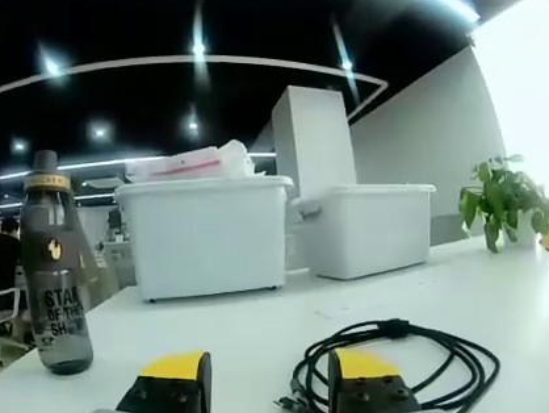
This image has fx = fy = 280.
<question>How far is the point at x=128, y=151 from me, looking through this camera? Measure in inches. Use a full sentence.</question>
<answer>The camera sees the point at x=128, y=151 at a depth of 173.3 inches.</answer>
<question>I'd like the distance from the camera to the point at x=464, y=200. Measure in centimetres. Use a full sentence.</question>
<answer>Looking through the camera, the point at x=464, y=200 is about 79.7 centimetres away.</answer>
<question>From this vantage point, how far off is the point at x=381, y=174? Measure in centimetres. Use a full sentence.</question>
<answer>The point at x=381, y=174 lies at roughly 371.9 centimetres from the camera.</answer>
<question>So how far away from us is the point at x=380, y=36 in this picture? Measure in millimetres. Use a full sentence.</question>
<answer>The depth of the point at x=380, y=36 is 2406 millimetres.</answer>
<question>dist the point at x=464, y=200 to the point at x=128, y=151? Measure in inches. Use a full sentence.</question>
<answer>A straight line from the point at x=464, y=200 to the point at x=128, y=151 would be 195.3 inches long.</answer>
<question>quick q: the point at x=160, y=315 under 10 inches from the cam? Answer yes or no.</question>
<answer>no</answer>
